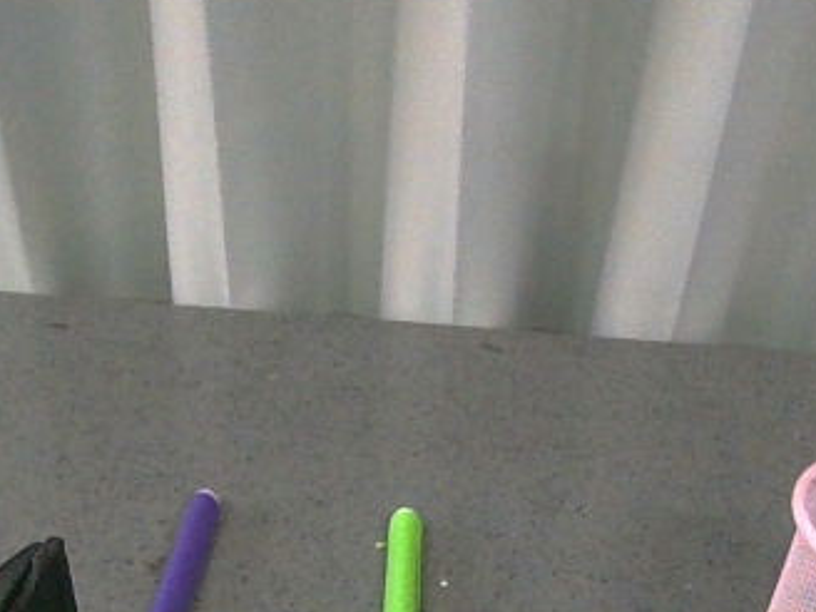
Relative to my fingers, the dark purple marker pen located at (x=187, y=561) is on my left.
The dark purple marker pen located at (x=187, y=561) sits 45.4 cm from the camera.
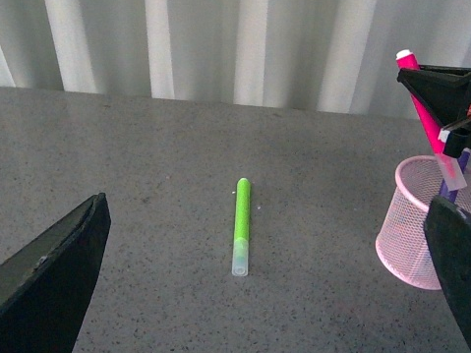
Relative to my fingers, the pink pen located at (x=406, y=59) is on my right.
The pink pen located at (x=406, y=59) sits 30.7 cm from the camera.
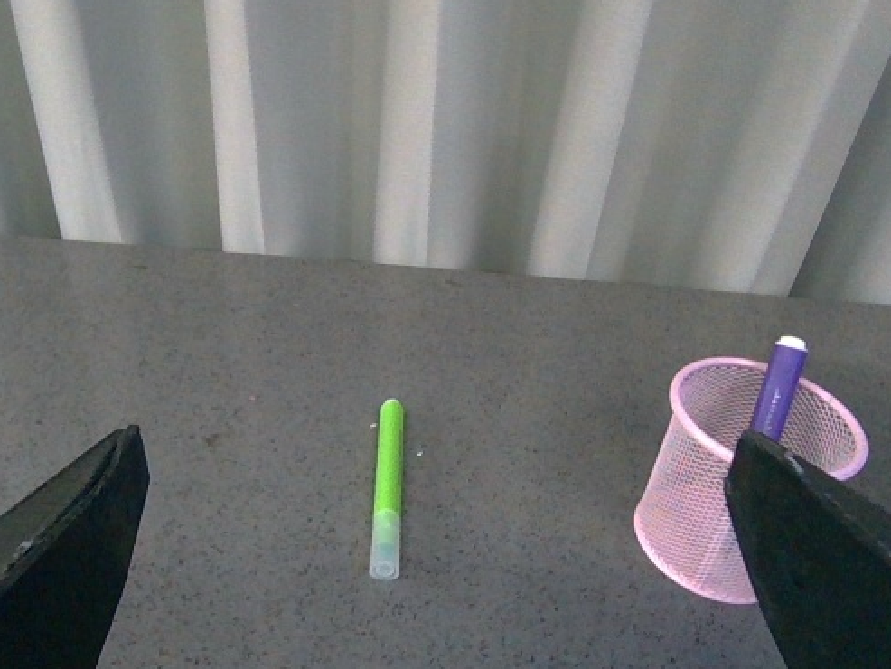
Relative to my fingers, the dark purple marker pen located at (x=785, y=369) is on my right.
The dark purple marker pen located at (x=785, y=369) sits 37.0 cm from the camera.
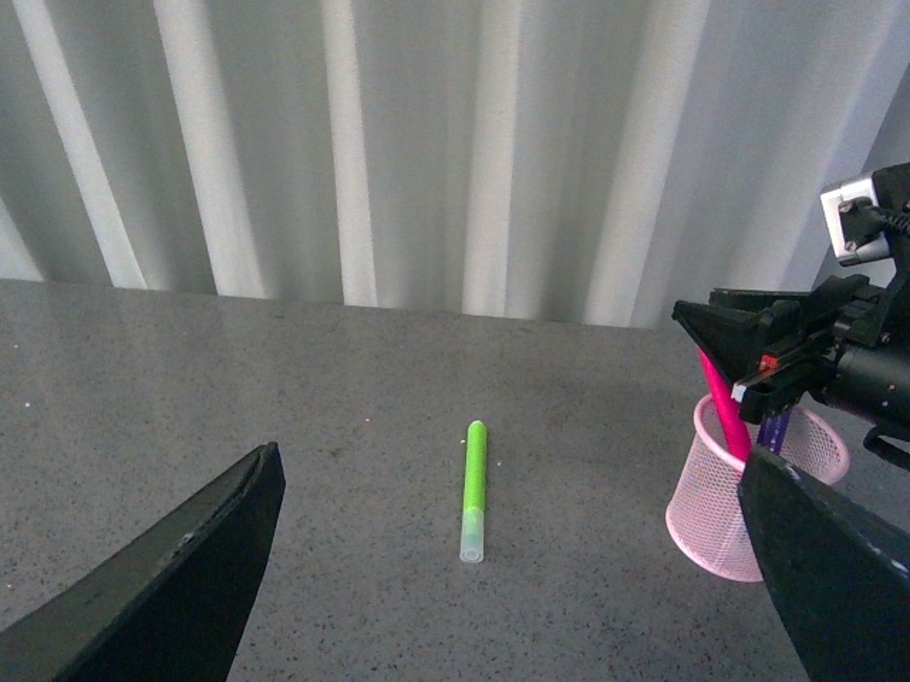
Relative to my fingers, the pink pen located at (x=728, y=408) is on my right.
The pink pen located at (x=728, y=408) sits 32.0 cm from the camera.
